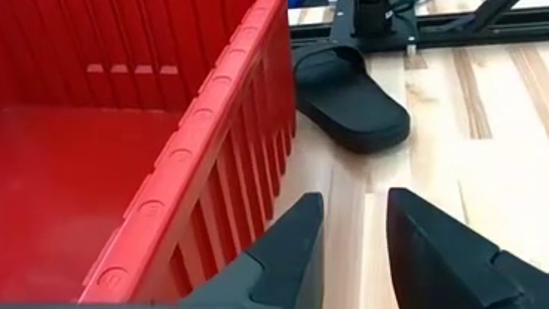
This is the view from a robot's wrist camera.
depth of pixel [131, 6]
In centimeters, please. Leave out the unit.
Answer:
55.5
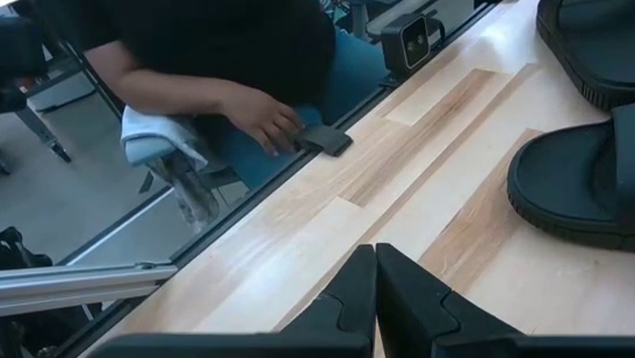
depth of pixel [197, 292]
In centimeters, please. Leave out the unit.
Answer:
26.7
